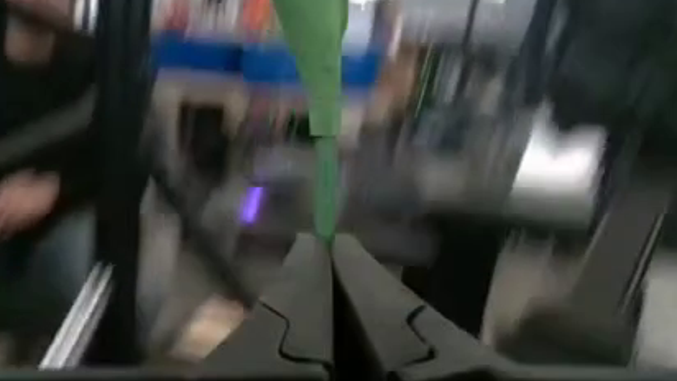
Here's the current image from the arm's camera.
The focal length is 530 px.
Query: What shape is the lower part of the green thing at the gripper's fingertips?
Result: Long and narrow
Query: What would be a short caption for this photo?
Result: Gripper holding a green object
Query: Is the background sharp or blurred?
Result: Blurred, as if by motion
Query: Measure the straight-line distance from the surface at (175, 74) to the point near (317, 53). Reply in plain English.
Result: My estimate is 2072 mm.
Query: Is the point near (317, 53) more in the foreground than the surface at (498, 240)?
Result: yes
